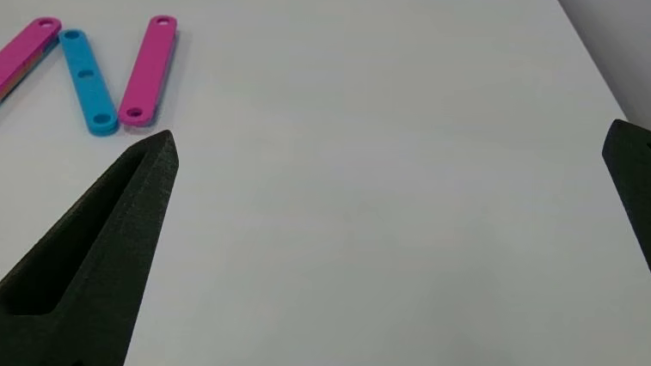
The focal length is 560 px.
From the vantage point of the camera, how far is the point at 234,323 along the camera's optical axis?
258mm

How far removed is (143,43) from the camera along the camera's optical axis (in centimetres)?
39.5

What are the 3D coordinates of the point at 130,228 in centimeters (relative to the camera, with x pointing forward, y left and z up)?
(10.0, 3.4, -0.8)

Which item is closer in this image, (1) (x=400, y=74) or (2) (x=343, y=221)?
(2) (x=343, y=221)

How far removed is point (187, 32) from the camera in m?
0.437

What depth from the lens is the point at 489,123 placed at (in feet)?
1.310

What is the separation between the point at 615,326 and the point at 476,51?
0.271 meters

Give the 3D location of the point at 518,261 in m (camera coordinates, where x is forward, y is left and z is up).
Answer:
(0.306, -0.107, -0.043)

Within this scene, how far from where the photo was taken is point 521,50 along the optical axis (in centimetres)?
49.0

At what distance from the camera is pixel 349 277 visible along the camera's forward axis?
0.284 m

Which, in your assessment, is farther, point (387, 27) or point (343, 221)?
point (387, 27)

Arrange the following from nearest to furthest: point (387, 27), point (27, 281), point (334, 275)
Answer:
point (27, 281) → point (334, 275) → point (387, 27)

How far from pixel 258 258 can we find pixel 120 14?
0.871 feet

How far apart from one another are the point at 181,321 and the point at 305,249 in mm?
72

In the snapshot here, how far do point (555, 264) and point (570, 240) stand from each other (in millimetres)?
24

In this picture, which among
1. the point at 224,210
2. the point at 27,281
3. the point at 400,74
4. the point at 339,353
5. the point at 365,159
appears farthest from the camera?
the point at 400,74

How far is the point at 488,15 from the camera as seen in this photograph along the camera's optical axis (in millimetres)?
533

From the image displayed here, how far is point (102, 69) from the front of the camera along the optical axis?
1.268 feet

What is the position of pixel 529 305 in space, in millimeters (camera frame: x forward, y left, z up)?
(285, -105, -63)

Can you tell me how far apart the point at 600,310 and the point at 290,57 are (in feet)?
0.904

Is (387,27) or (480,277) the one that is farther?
(387,27)

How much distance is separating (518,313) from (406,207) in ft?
0.279

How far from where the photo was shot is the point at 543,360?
0.262 metres
